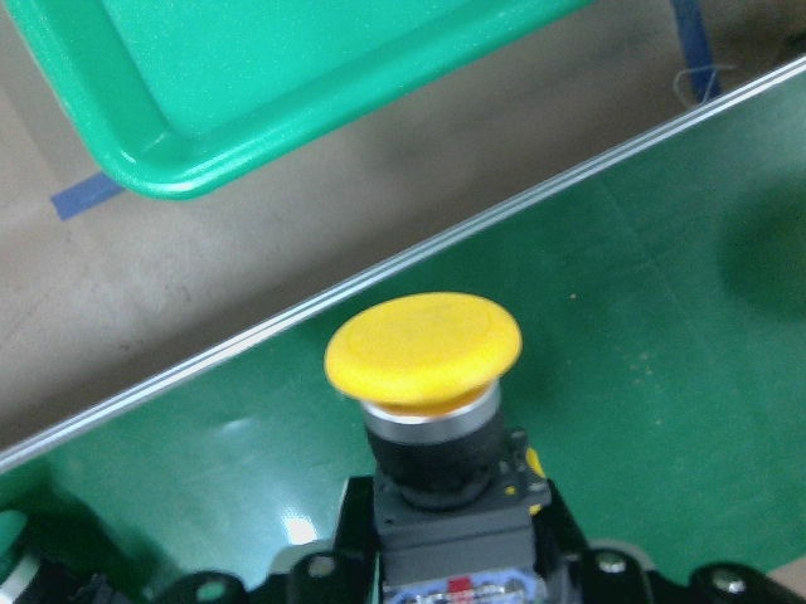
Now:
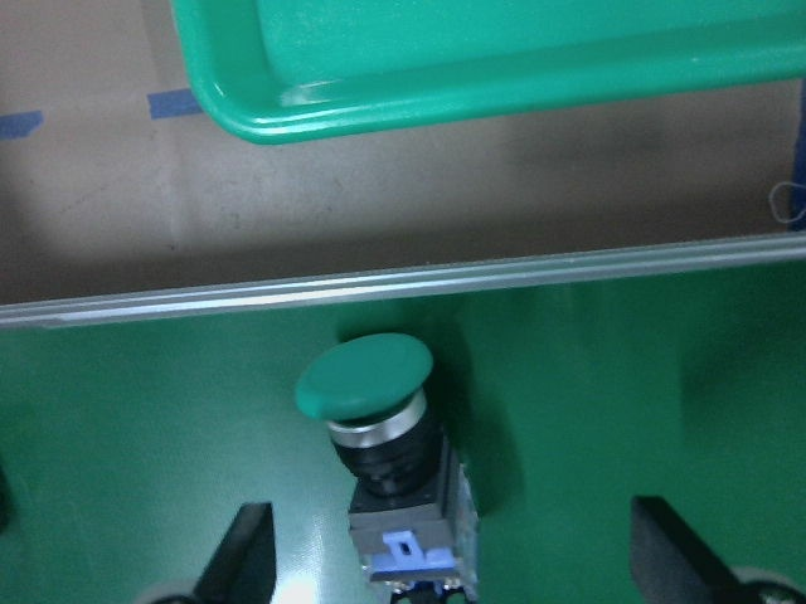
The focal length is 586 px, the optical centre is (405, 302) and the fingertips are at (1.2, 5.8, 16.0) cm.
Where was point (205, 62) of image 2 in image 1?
[107, 134]
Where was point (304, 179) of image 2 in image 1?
[242, 225]
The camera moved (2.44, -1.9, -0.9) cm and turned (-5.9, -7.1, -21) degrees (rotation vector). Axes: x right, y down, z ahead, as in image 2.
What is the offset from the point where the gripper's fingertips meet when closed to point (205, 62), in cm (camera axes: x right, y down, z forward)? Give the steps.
Same point in image 1: (107, 134)
Lens distortion: small
With the camera's turn undone = (107, 134) rotated by (5.9, 7.1, 21) degrees = (270, -7)
Disparity in y = -7 − 62 = -69 px
Pixels from centre = -7 − 302 = -309 px
Depth = (focal length × move down − pixels from centre × move ahead) / disparity = (586 × (-1.9) − (-309) × (-0.9)) / (-69) = (-1113.4 − 278.1) / (-69) = -1391.5 / (-69) = 20.2 cm
Right of the camera = (x − centre x) × depth / focal length = (205 − 405) × 20.2 / 586 = -6.9 cm
Down from the camera = (y − centre y) × depth / focal length = (62 − 302) × 20.2 / 586 = -8.3 cm
Offset = (right, down, depth) − fingertips = (-6.9, -8.3, 20.2) − (1.2, 5.8, 16.0) = (-8.1, -14.1, 4.2) cm
Would closing now pinch that exact spot? no
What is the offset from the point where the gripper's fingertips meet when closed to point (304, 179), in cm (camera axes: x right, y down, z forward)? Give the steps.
Same point in image 1: (242, 225)
Lens distortion: small
With the camera's turn undone = (242, 225) rotated by (5.9, 7.1, 21) degrees = (363, 126)
Disparity in x = 363 − 304 = 59 px
Pixels from centre = 363 − 405 = -42 px
Depth = (focal length × move right − pixels from centre × move ahead) / disparity = (586 × 2.44 − (-42) × (-0.9)) / 59 = (1429.84 − 37.8) / 59 = 1392.04 / 59 = 23.6 cm
Right of the camera = (x − centre x) × depth / focal length = (304 − 405) × 23.6 / 586 = -4.1 cm
Down from the camera = (y − centre y) × depth / focal length = (179 − 302) × 23.6 / 586 = -5.0 cm
Offset = (right, down, depth) − fingertips = (-4.1, -5.0, 23.6) − (1.2, 5.8, 16.0) = (-5.3, -10.8, 7.6) cm
Would closing now pinch that exact spot? no
